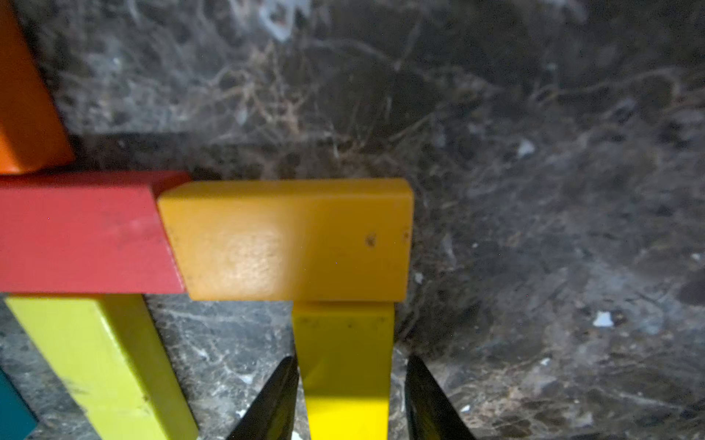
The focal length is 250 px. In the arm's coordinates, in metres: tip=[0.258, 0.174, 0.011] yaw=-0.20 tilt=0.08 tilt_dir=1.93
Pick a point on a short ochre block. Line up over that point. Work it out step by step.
Short ochre block: at (299, 240)
Where the gripper would land: (350, 365)
Error right in the picture ≈ -0.013 m
Error up in the picture ≈ 0.055 m
Picture right, in the arm's axes = (cos(yaw), sin(yaw)) = (cos(-0.20), sin(-0.20)) = (0.980, -0.199)
Picture up, in the arm's axes = (-sin(yaw), cos(yaw)) = (0.199, 0.980)
Move = error right × picture right + error up × picture up = -0.013 × (0.980, -0.199) + 0.055 × (0.199, 0.980) = (-0.002, 0.056) m
New position = tip + move = (0.258, 0.174) + (-0.002, 0.056) = (0.256, 0.230) m
Distance to move = √((-0.002)² + 0.056²) = 0.056 m
Lined up already (within 0.02 m)? 0.056 ≥ 0.02, so no
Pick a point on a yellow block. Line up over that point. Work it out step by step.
Yellow block: at (343, 333)
Where the gripper would land: (350, 365)
Error right in the picture ≈ -0.001 m
Error up in the picture ≈ 0.027 m
Picture right, in the arm's axes = (cos(yaw), sin(yaw)) = (cos(-0.20), sin(-0.20)) = (0.980, -0.199)
Picture up, in the arm's axes = (-sin(yaw), cos(yaw)) = (0.199, 0.980)
Move = error right × picture right + error up × picture up = -0.001 × (0.980, -0.199) + 0.027 × (0.199, 0.980) = (0.004, 0.027) m
New position = tip + move = (0.258, 0.174) + (0.004, 0.027) = (0.262, 0.201) m
Distance to move = √(0.004² + 0.027²) = 0.027 m
Lined up already (within 0.02 m)? 0.027 ≥ 0.02, so no
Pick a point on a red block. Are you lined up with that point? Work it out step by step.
Red block: at (84, 240)
Where the gripper would land: (350, 365)
Error right in the picture ≈ -0.069 m
Error up in the picture ≈ 0.054 m
Picture right, in the arm's axes = (cos(yaw), sin(yaw)) = (cos(-0.20), sin(-0.20)) = (0.980, -0.199)
Picture up, in the arm's axes = (-sin(yaw), cos(yaw)) = (0.199, 0.980)
Move = error right × picture right + error up × picture up = -0.069 × (0.980, -0.199) + 0.054 × (0.199, 0.980) = (-0.057, 0.067) m
New position = tip + move = (0.258, 0.174) + (-0.057, 0.067) = (0.201, 0.241) m
Distance to move = √((-0.057)² + 0.067²) = 0.088 m
Lined up (within 0.02 m)? 0.088 ≥ 0.02, so no
